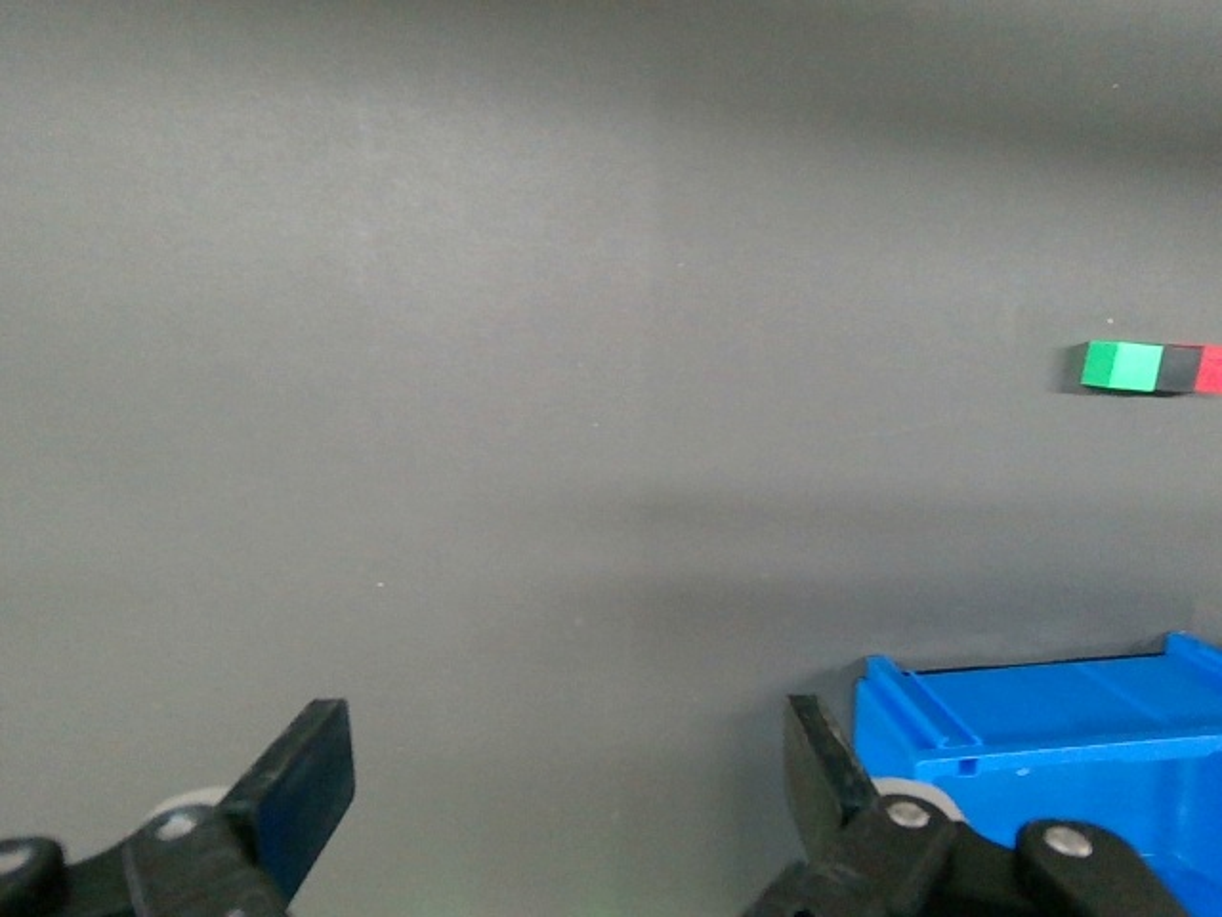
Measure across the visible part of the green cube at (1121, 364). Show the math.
Physical span ≈ 3.5 cm
Opposite edges: (1119, 388), (1123, 342)
Span in the image = √((1123 - 1119)² + (388 - 342)²) = 46 px
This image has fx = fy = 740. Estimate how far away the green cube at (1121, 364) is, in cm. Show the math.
Depth = focal length · physical span / span in the image = 740 · 3.5 / 46 = 56.3 cm
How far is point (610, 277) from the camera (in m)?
0.552
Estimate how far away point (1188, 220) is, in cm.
57.6
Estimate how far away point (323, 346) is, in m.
0.546
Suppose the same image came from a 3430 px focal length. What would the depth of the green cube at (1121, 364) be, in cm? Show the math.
Depth = focal length · physical span / span in the image = 3430 · 3.5 / 46 = 261.0 cm
